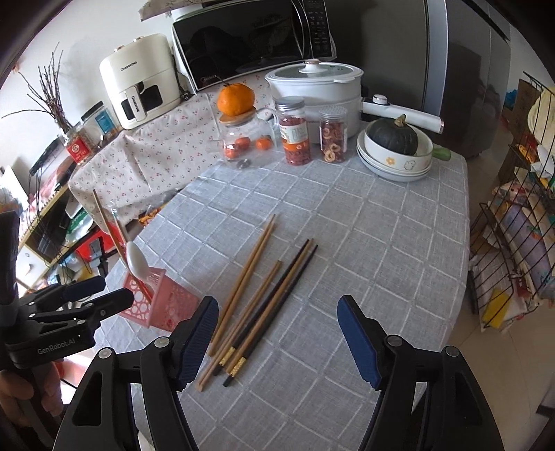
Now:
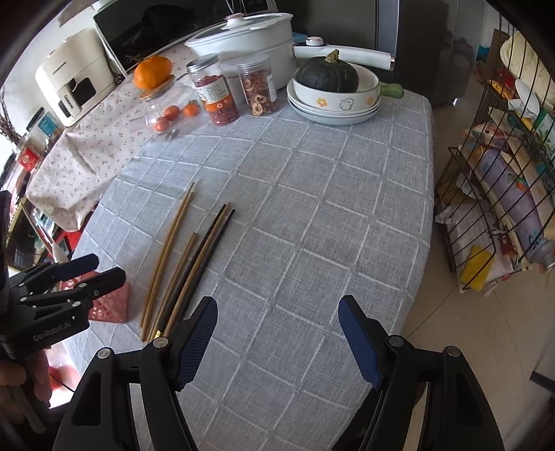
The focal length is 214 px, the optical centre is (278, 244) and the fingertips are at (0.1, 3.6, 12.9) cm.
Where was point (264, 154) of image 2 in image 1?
[340, 200]
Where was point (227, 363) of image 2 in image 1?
[304, 379]
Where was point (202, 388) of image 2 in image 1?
[273, 403]
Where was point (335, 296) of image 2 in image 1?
[399, 322]
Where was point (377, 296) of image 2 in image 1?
[429, 323]
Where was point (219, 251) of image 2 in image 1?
[303, 280]
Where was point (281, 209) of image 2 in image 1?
[357, 249]
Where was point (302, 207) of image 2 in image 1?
[374, 250]
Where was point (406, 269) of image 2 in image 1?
[449, 303]
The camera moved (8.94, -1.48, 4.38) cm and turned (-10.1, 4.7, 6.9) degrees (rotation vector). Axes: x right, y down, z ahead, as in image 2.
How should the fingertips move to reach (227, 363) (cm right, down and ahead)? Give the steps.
Match in image 1: (304, 379)
Lens distortion: too large to triangulate
Depth ≈ 21.6 cm
Right of the camera ≈ -5.9 cm
Down from the camera ≈ 13.8 cm
From the fingertips = (right, down, depth) − fingertips = (-5.9, 13.8, 21.6) − (0.1, 3.6, 12.9) = (-6.0, 10.2, 8.7) cm
Would closing now pinch that exact spot? no
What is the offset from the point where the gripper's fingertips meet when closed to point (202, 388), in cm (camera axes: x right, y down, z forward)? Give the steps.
Match in image 1: (273, 403)
Lens distortion: too large to triangulate
Depth ≈ 20.6 cm
Right of the camera ≈ -9.4 cm
Down from the camera ≈ 17.7 cm
From the fingertips = (right, down, depth) − fingertips = (-9.4, 17.7, 20.6) − (0.1, 3.6, 12.9) = (-9.5, 14.1, 7.7) cm
Would closing now pinch that exact spot? no
